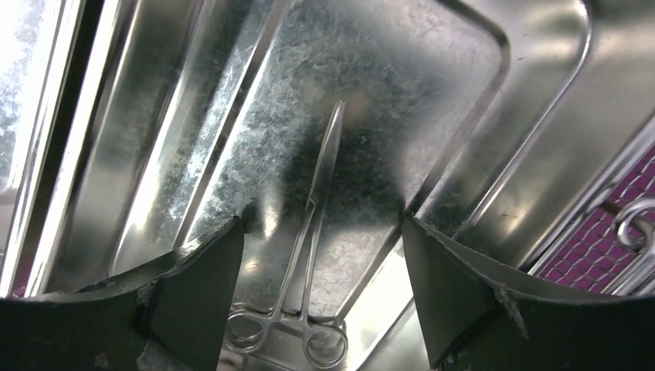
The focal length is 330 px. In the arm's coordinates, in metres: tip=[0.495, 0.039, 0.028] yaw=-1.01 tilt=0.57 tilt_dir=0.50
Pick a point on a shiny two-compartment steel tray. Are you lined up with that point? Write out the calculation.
Shiny two-compartment steel tray: pixel (494, 90)
Going straight down, the gripper lands at: (321, 216)
Offset right in the image ≈ 0.073 m
Offset up in the image ≈ 0.057 m
Image right, in the arm's axes = (cos(yaw), sin(yaw)) = (cos(-1.01), sin(-1.01)) = (0.532, -0.847)
Image up, in the arm's axes = (-sin(yaw), cos(yaw)) = (0.847, 0.532)
Move = offset right × image right + offset up × image up = 0.073 × (0.532, -0.847) + 0.057 × (0.847, 0.532) = (0.087, -0.032) m
Goal = tip + move = (0.495, 0.039) + (0.087, -0.032) = (0.582, 0.007) m
Length of the move = √(0.087² + (-0.032)²) = 0.093 m
Lined up (within 0.02 m)? 0.093 ≥ 0.02, so no
